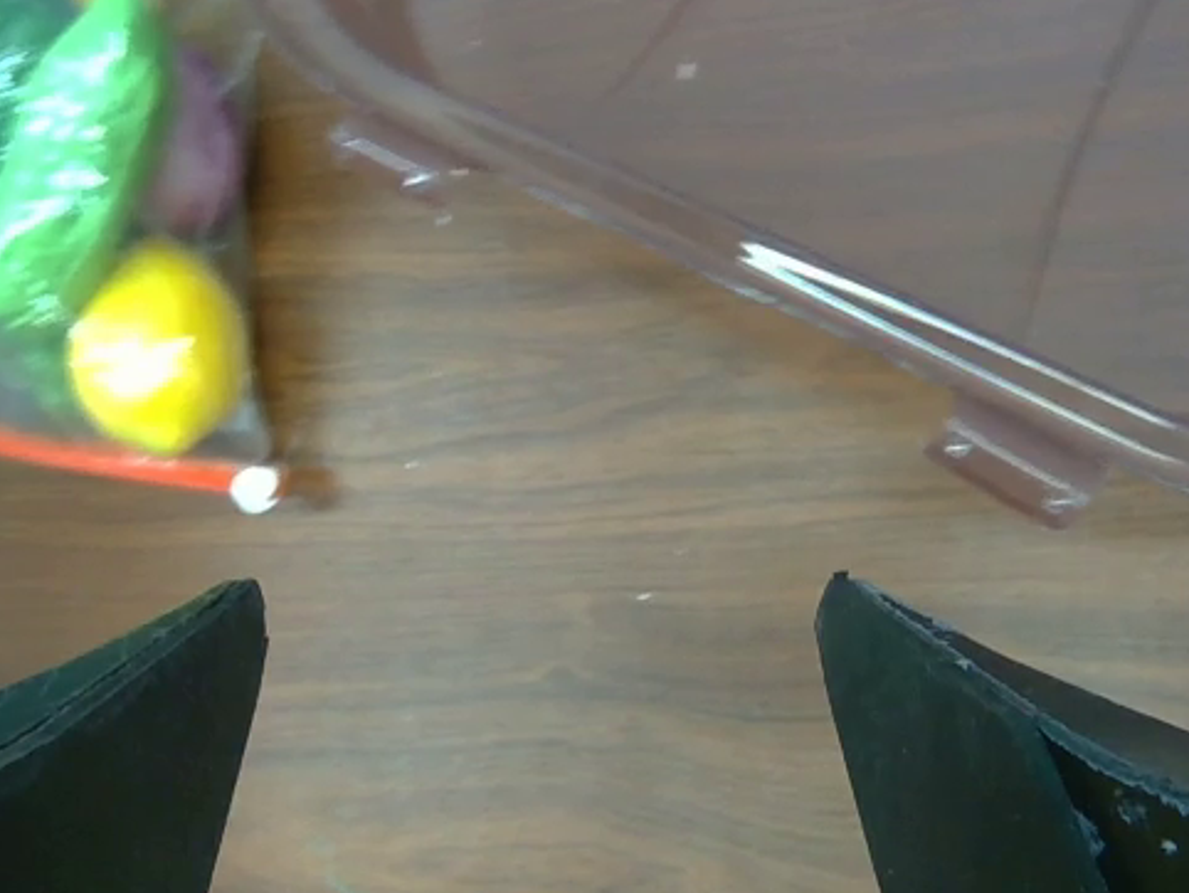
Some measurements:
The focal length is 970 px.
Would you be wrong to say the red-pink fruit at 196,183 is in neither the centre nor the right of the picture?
No.

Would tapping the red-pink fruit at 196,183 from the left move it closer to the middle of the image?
Yes.

